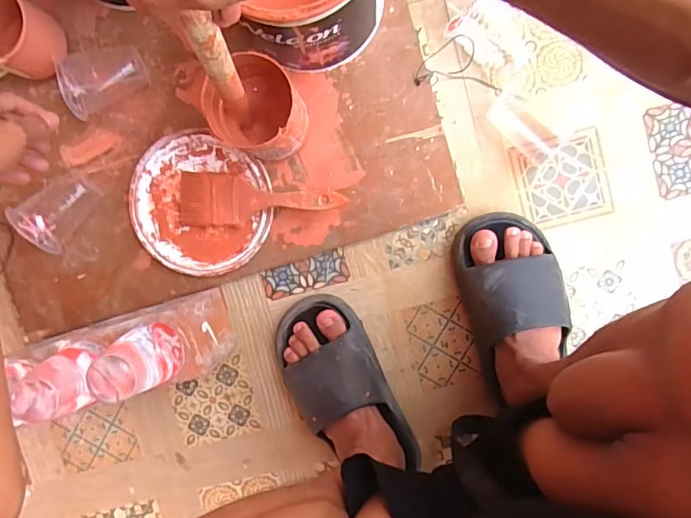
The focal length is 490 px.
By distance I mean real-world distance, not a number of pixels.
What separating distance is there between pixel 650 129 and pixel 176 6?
56.8 centimetres

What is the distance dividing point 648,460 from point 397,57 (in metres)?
0.49

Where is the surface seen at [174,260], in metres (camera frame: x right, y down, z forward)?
(-0.215, 0.001, 0.609)

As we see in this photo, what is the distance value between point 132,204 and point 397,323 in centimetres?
36.5

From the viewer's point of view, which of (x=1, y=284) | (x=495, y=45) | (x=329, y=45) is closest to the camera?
(x=329, y=45)

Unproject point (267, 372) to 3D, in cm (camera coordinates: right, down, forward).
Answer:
(-10.2, 14.9, 64.0)

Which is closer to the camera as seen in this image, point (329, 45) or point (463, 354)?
point (329, 45)

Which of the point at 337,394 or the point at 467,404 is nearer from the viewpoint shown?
the point at 337,394

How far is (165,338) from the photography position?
1.667 ft

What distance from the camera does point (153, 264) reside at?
0.62 metres

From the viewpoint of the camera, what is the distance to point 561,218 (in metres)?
0.59

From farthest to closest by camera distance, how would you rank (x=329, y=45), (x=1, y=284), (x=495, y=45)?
(x=1, y=284), (x=495, y=45), (x=329, y=45)

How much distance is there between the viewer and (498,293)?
0.53 metres

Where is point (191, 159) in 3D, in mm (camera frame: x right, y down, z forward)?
(-190, -123, 601)

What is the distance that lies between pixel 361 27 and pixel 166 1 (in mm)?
361

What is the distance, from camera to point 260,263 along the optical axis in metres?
0.61

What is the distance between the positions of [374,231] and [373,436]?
239mm

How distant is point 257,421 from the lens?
64.4 centimetres

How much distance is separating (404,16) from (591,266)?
1.241 feet

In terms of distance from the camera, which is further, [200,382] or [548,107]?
[200,382]

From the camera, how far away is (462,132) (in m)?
0.59

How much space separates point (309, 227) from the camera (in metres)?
0.60

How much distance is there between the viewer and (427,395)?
0.63 m
